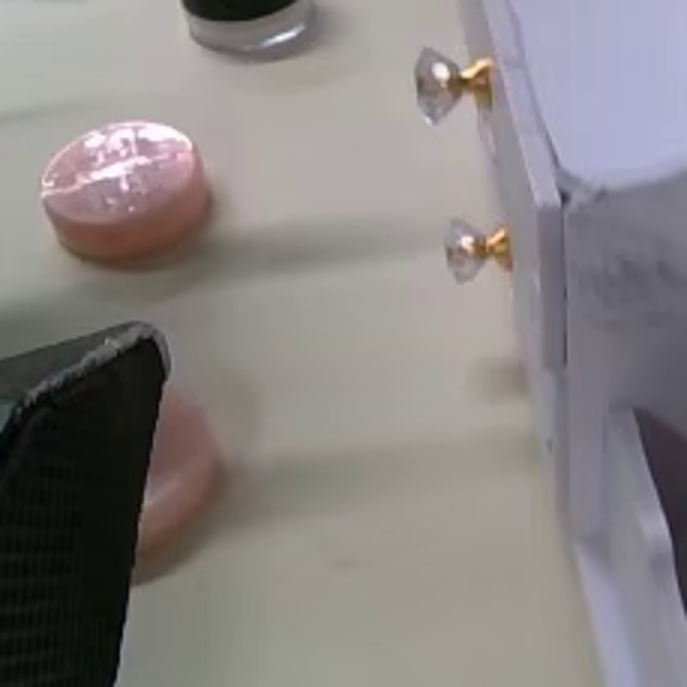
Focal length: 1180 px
Measure the width of the round pink makeup sponge at 121,193 from the image. [m] Reply in plain English.
I'd estimate 0.052 meters.
